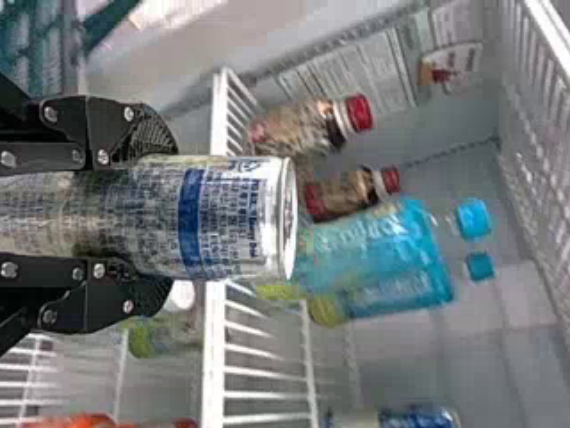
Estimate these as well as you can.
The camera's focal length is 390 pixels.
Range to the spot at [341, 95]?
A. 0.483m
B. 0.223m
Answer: A.
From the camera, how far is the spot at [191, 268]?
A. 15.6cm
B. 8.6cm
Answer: A.
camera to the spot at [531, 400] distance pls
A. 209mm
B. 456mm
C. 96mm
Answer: B.
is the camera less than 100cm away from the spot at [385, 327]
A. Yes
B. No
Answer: A.
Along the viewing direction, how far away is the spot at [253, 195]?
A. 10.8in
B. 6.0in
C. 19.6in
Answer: B.
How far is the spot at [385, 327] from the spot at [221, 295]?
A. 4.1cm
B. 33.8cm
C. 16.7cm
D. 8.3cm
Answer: B.
